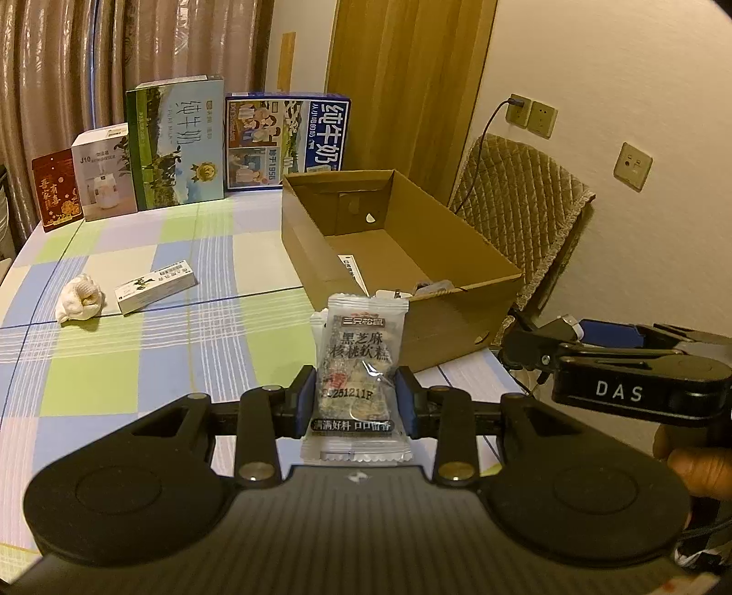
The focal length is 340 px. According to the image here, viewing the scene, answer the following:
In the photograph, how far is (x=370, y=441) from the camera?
0.131 m

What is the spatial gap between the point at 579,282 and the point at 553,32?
684mm

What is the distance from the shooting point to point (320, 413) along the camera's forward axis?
13.7 cm

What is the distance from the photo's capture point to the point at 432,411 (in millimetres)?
101

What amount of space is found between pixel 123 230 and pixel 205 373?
0.414 meters

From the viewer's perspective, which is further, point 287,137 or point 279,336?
point 287,137

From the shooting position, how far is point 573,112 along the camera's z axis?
2.138 ft

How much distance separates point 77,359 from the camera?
1.097 ft

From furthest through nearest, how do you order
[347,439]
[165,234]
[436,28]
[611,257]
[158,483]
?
[436,28], [611,257], [165,234], [347,439], [158,483]

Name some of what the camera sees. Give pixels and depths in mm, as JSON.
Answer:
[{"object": "snack packet", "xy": [359, 370], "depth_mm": 147}]

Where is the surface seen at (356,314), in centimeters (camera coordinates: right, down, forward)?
(-0.1, 1.1, 16.4)

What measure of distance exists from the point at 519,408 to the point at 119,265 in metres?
0.615

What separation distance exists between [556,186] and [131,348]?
909 mm

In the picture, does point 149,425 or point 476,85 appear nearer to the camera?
point 149,425

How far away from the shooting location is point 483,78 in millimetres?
880

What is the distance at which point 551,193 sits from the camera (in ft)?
2.365

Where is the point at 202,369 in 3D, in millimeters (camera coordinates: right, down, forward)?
(-185, 94, 373)

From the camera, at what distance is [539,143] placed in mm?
778
